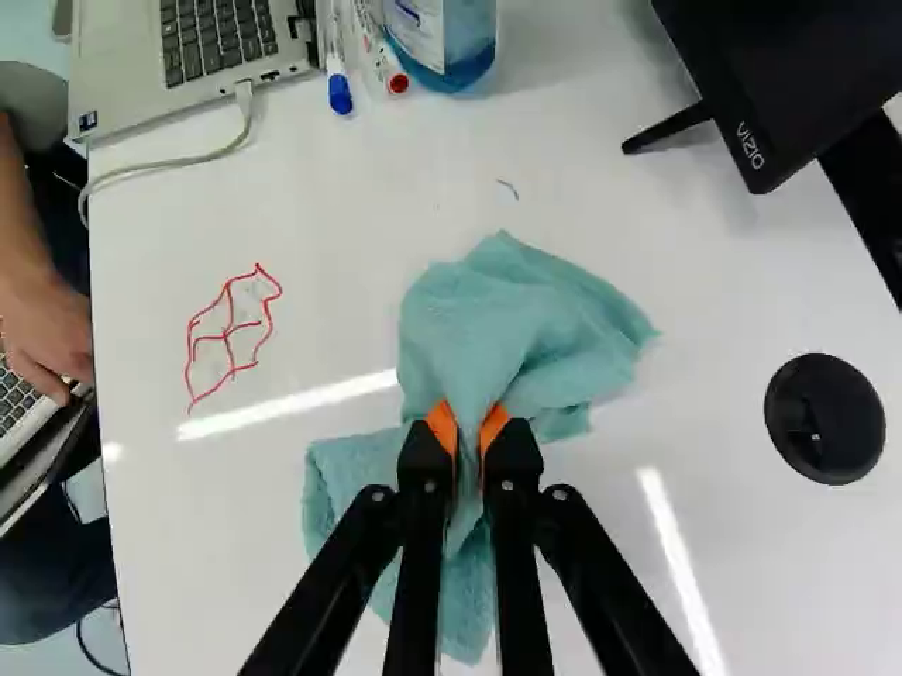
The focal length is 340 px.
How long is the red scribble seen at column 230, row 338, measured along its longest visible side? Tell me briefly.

Looks like 4.0 in.

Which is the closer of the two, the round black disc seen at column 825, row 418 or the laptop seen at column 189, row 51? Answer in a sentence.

The round black disc is in front.

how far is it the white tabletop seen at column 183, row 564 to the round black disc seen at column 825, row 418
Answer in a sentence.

It comes to 17.7 in.

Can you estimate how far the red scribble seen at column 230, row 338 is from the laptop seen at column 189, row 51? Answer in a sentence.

My estimate is 10.6 in.

